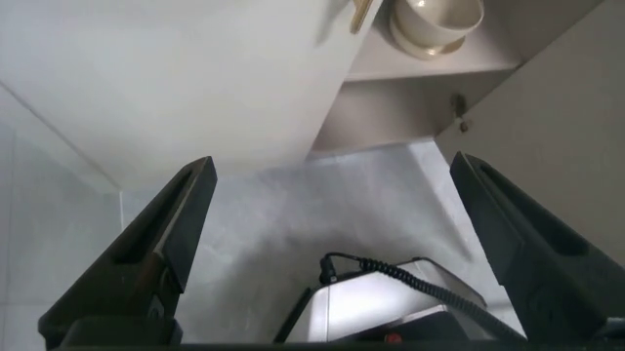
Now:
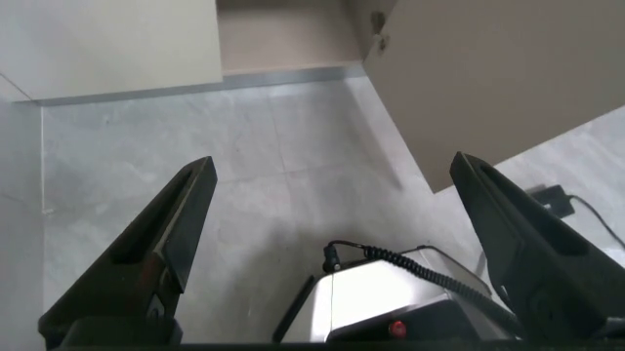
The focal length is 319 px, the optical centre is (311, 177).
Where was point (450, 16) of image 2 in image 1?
[557, 121]
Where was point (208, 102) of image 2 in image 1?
[280, 177]
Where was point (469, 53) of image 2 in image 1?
[577, 160]
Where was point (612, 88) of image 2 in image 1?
out of view
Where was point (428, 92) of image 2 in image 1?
[519, 182]
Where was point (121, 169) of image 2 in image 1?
[201, 253]
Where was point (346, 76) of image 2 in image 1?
[411, 143]
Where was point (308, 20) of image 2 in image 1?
[381, 95]
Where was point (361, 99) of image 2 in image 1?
[425, 166]
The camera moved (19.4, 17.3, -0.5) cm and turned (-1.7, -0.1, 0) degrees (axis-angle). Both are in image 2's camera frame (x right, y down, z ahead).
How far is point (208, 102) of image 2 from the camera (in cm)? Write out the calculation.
Same point in image 1: (280, 177)
Lens distortion: small
With the camera's turn undone = (280, 177) rotated by (1.7, 0.1, 0) degrees = (281, 168)
Shift in x = 281 - 208 = 73 px
Pixels from centre = 281 - 311 = -30 px
Depth = (focal length * move right - pixels from centre * move ahead) / shift = (319 * 19.4 - (-30) * (-0.5)) / 73 = (6188.6 - 15) / 73 = 6173.6 / 73 = 84.6 cm
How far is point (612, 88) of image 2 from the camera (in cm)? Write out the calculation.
Same point in image 1: out of view, so can't triangulate
Depth: about 39.8 cm
